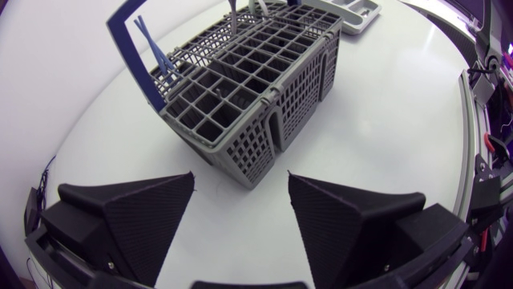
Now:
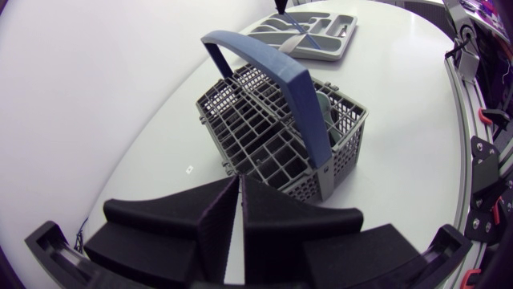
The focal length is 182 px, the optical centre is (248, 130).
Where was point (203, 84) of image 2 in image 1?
[203, 28]
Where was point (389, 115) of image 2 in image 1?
[402, 103]
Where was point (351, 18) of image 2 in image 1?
[375, 5]
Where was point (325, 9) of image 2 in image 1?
out of view
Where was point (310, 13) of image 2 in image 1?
out of view
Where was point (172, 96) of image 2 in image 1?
[167, 37]
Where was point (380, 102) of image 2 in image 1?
[394, 87]
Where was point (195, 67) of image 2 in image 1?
[198, 13]
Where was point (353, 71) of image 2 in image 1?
[369, 50]
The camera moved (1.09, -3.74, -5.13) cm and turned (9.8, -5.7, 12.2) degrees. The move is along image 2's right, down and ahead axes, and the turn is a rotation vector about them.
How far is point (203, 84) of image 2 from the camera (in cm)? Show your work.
Same point in image 1: (203, 28)
Lens distortion: too large to triangulate
Depth by eye ≈ 59.6 cm
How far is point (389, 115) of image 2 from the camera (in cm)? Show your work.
Same point in image 1: (402, 103)
Lens distortion: too large to triangulate
Depth by eye ≈ 25.5 cm
